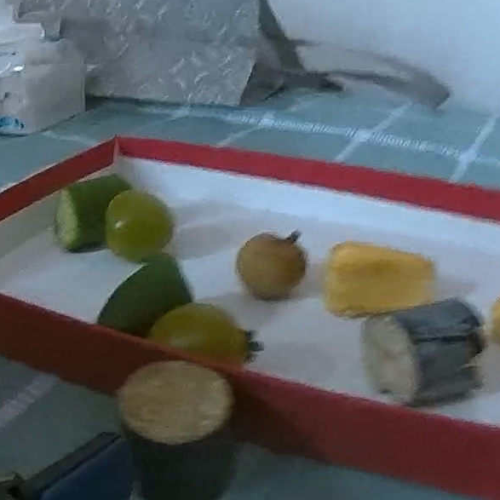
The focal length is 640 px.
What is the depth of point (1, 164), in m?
0.44
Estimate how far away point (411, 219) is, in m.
0.35
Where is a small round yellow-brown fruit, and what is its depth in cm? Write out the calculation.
Position in the image: (272, 264)
Edges: (236, 268), (307, 265)
Span in the image = √((307 - 236)² + (268 - 265)²) = 71 px
Physical span ≈ 3.2 cm
Depth = focal length · physical span / span in the image = 640 · 3.2 / 71 = 28.8 cm
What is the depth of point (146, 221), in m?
0.29
